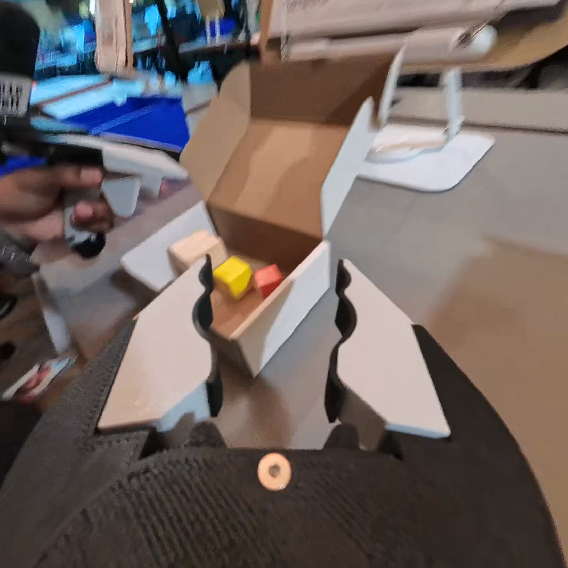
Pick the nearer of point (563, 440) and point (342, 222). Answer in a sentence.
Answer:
Of point (563, 440) and point (342, 222), the shallower in depth is point (563, 440).
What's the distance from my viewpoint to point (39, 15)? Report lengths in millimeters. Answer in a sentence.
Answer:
The depth at point (39, 15) is 4180 millimeters.
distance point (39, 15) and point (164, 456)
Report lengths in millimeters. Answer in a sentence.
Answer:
In the real scene, point (39, 15) and point (164, 456) are separated by 7043 millimeters, point to point.
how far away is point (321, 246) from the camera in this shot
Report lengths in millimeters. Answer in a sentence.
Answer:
Point (321, 246) lies at roughly 211 millimeters from the camera.
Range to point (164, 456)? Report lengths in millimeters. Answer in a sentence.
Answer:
The range from the camera to point (164, 456) is 51 millimeters.
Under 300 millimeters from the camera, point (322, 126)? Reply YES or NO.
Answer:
YES
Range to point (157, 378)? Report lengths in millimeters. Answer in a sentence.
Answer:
From where the picture was taken, point (157, 378) is about 70 millimeters away.
